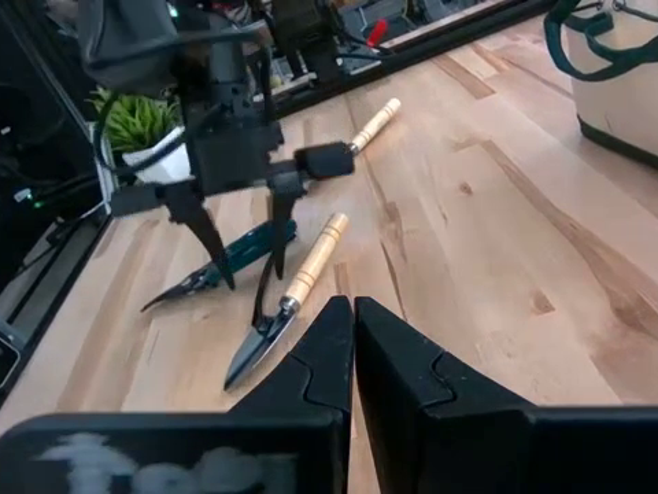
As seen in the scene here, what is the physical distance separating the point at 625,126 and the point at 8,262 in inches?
134.77

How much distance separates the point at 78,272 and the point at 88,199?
29.7 cm

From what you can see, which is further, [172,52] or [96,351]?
[96,351]

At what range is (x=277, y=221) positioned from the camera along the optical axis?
0.347 meters

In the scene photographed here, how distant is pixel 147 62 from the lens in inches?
9.95

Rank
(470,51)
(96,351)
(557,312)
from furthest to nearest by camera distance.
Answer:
(470,51), (96,351), (557,312)

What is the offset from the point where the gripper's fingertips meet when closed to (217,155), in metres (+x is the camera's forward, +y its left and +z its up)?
(0.174, 0.079, 0.076)

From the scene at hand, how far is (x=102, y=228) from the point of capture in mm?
626

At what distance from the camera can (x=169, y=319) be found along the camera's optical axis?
39.8 cm

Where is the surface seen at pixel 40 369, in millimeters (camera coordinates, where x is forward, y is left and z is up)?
(406, 270, -115)

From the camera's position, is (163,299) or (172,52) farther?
(163,299)

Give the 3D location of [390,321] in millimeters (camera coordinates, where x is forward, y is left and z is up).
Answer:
(91, -12, -15)

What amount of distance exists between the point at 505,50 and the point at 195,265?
1.619ft

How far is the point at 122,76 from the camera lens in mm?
259

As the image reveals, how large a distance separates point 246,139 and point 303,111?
443mm

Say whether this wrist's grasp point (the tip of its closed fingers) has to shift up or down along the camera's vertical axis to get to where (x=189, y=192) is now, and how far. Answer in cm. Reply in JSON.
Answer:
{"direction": "up", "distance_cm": 5.7}

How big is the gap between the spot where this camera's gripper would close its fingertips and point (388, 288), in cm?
22.4

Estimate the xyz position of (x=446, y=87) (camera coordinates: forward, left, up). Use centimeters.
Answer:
(57.7, -15.2, 20.7)

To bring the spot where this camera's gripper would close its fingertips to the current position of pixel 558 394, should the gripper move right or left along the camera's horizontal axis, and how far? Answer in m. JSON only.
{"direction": "right", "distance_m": 0.109}

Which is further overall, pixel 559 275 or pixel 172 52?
pixel 559 275

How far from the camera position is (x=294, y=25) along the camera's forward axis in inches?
24.98

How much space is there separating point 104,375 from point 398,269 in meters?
0.259

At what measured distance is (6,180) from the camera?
759 millimetres

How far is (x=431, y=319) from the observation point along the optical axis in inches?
11.58

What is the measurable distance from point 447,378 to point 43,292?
3027 mm

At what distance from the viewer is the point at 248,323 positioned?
14.04 inches

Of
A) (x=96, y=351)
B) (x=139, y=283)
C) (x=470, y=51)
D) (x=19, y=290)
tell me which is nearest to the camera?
(x=96, y=351)
